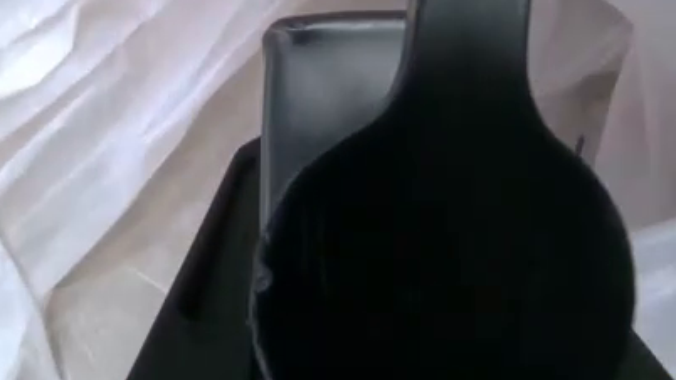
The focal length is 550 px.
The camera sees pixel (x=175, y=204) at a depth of 0.23 m.
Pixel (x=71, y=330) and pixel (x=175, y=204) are 0.06 m apart.
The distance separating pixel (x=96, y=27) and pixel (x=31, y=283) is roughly 0.11 m.
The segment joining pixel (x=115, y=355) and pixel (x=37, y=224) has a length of 0.06 m.
